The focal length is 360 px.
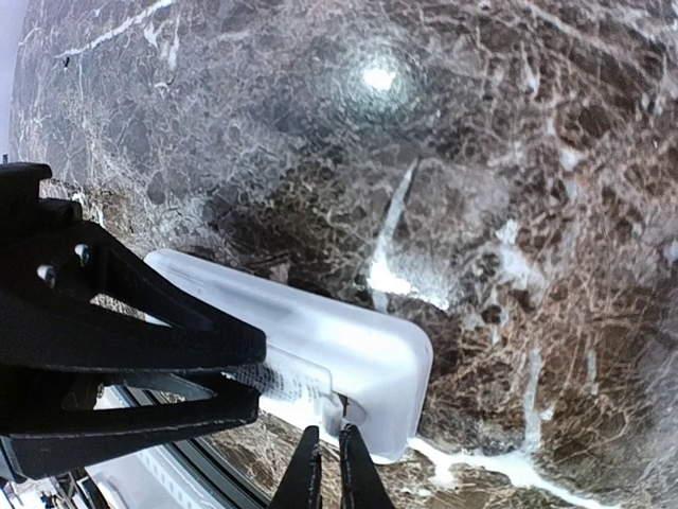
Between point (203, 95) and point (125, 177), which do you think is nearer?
point (203, 95)

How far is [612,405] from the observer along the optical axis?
0.074m

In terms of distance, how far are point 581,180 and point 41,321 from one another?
0.128 m

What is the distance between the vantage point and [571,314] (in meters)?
0.079

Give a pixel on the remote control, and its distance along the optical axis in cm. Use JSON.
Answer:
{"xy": [301, 375], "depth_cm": 10.1}

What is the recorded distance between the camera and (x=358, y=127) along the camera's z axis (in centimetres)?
10.1

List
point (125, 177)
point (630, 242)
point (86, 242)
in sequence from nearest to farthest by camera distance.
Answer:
point (630, 242) → point (86, 242) → point (125, 177)

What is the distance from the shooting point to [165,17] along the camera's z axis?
0.139 metres

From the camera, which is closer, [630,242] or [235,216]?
[630,242]

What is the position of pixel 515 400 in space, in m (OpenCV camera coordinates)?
(0.054, 0.042, 0.091)

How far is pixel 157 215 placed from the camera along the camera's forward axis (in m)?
0.165

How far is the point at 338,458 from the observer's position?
13.2cm

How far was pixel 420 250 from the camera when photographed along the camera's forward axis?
99 mm

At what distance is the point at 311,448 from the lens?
79 mm

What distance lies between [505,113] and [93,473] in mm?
716

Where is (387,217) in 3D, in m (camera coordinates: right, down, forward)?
(0.017, -0.011, 0.102)

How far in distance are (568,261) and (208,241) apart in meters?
0.130

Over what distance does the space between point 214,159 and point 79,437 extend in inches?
4.28
